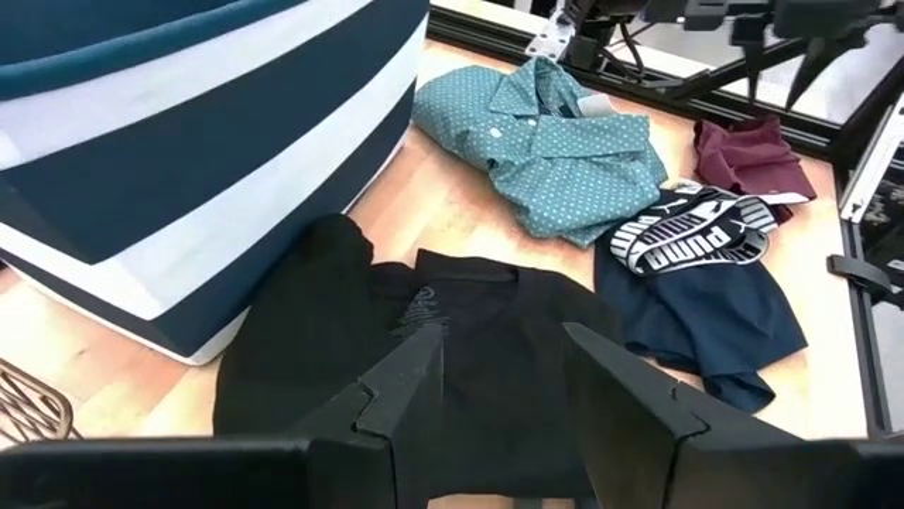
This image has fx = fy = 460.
**Question:** Determine if the black cloth at (341,308) sits right or left of the navy cloth at (708,316) in the picture.
**Answer:** left

**Question:** Does a 50 centimetres forward stroke of the gripper leave the fingertips short of the black cloth at (341,308)?
**Answer:** Nope.

